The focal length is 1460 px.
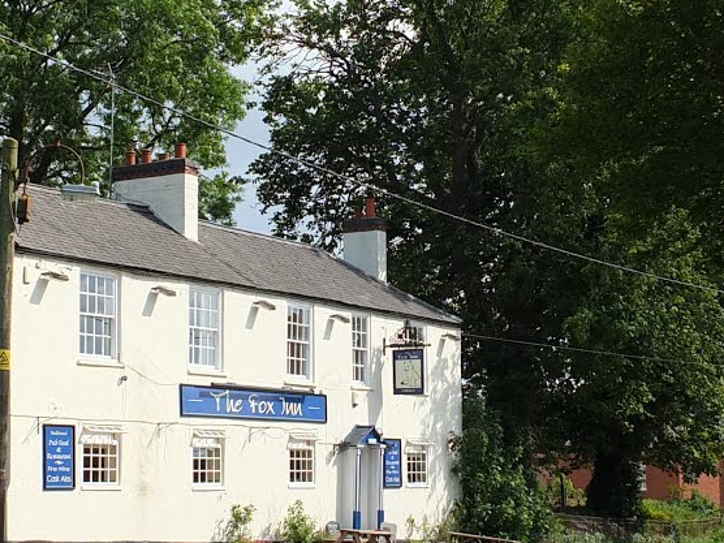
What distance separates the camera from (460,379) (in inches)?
1717

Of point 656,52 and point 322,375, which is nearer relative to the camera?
point 656,52

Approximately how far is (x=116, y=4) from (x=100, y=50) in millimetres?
1561

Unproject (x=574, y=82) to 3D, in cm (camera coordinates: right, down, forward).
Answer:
(293, -260, 2004)

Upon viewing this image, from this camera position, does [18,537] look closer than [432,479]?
Yes

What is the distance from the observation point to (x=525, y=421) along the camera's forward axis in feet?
153

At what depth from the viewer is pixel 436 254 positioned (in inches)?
1834

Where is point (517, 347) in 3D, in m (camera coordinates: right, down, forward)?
(4.96, 2.40, 46.49)

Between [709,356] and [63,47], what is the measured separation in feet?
72.4

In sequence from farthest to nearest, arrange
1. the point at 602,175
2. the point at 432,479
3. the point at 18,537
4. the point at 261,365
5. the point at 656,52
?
1. the point at 432,479
2. the point at 261,365
3. the point at 18,537
4. the point at 602,175
5. the point at 656,52

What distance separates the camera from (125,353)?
30886mm

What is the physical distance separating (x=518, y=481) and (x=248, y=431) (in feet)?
36.3

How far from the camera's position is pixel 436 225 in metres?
46.8

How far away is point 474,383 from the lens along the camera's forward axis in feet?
152

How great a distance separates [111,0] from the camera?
4337cm

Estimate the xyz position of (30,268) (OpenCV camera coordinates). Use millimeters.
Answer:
(-6453, -51, 28699)

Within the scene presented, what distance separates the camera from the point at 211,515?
3281 cm

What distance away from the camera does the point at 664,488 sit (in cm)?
6863

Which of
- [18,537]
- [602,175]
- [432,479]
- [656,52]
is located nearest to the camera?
[656,52]

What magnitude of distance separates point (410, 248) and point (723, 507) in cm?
3115

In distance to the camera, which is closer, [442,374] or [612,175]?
[612,175]

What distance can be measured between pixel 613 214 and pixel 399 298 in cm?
2037

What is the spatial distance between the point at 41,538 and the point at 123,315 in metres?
5.04
